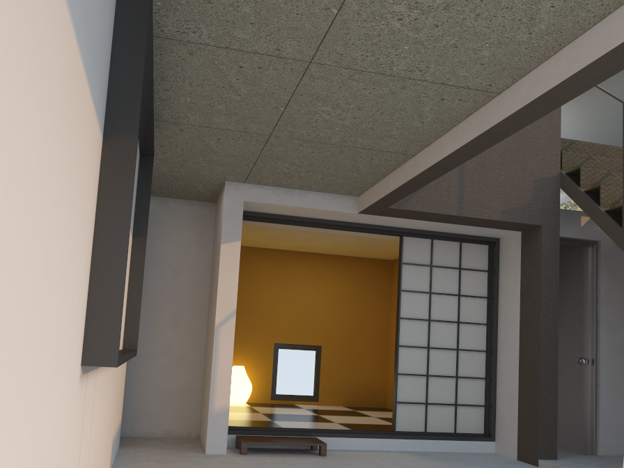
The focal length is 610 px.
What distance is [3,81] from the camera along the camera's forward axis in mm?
793

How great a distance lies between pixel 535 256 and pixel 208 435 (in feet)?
10.4

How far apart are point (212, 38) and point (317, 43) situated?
0.46 metres

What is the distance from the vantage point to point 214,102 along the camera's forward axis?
348cm

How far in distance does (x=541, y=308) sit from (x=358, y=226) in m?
1.74

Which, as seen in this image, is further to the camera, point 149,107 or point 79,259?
point 149,107

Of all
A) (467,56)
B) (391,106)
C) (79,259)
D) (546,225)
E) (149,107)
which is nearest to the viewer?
(79,259)

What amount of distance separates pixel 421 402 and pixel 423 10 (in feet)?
13.2

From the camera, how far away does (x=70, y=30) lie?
4.11 ft

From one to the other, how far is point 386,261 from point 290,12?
6377 millimetres

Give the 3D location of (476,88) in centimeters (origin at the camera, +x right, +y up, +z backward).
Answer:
(81, 72, -314)

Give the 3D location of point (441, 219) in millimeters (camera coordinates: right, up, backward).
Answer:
(1123, 120, -5370)

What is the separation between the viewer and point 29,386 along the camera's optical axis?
1084mm

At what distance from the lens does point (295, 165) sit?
4.55 meters

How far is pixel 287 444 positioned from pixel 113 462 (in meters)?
1.39

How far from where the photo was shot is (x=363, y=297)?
8.52 m

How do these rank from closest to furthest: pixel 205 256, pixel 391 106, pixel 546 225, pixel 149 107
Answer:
pixel 149 107
pixel 391 106
pixel 546 225
pixel 205 256

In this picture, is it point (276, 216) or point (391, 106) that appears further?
point (276, 216)

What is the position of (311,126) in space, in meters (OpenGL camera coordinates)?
(0.00, 0.64, -3.76)

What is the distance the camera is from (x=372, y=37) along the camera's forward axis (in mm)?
2704

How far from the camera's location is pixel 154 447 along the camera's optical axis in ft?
15.8

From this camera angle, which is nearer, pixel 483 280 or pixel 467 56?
pixel 467 56

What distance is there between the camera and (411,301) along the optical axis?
5.80m
